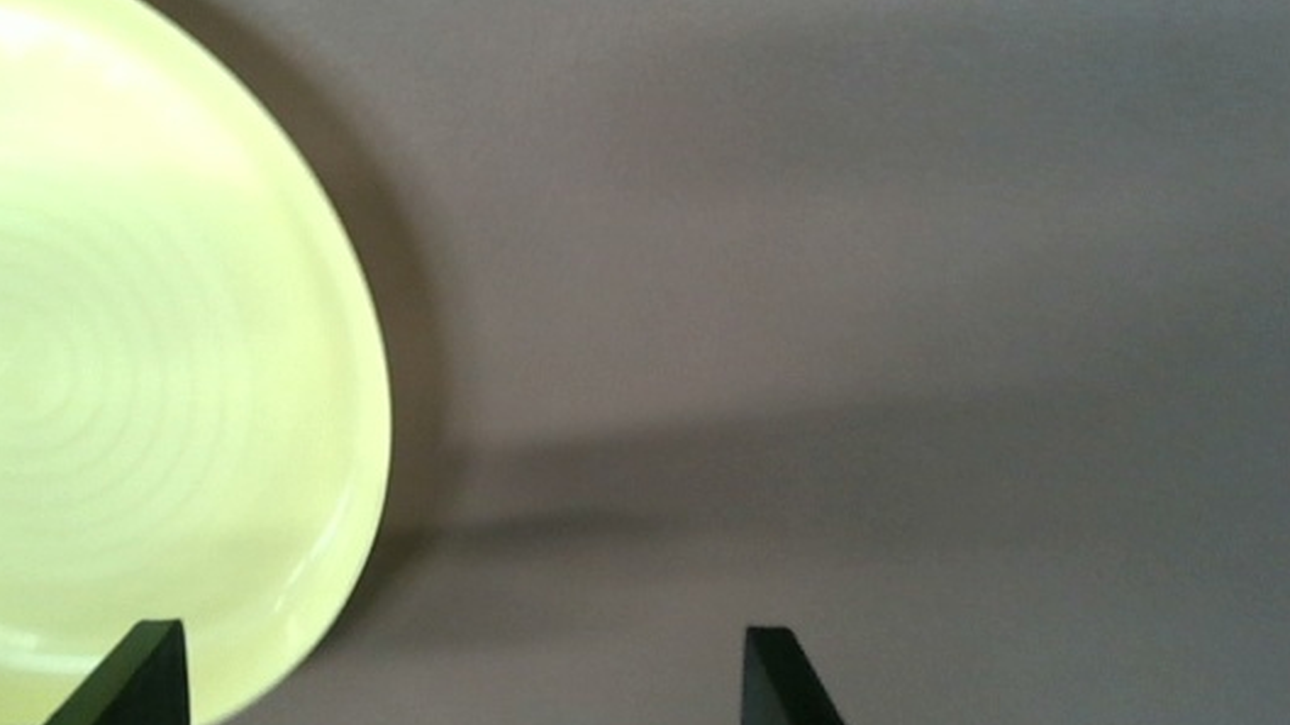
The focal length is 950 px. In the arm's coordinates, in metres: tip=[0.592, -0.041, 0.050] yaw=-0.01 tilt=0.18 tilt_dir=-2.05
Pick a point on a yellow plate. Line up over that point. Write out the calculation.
Yellow plate: pixel (69, 362)
Spot straight below the gripper: (505, 508)
Gap right in the image ≈ -0.093 m
Gap up in the image ≈ 0.036 m
Image right, in the arm's axes = (cos(yaw), sin(yaw)) = (cos(-0.01), sin(-0.01)) = (1.000, -0.010)
Image up, in the arm's axes = (-sin(yaw), cos(yaw)) = (0.010, 1.000)
Move = gap right · image right + gap up · image up = -0.093 · (1.000, -0.010) + 0.036 · (0.010, 1.000) = (-0.093, 0.037) m
Goal = tip + move = (0.592, -0.041) + (-0.093, 0.037) = (0.499, -0.004) m
Length of the move = √((-0.093)² + 0.037²) = 0.100 m
Lined up before the move (within 0.02 m)? 0.100 ≥ 0.02, so no
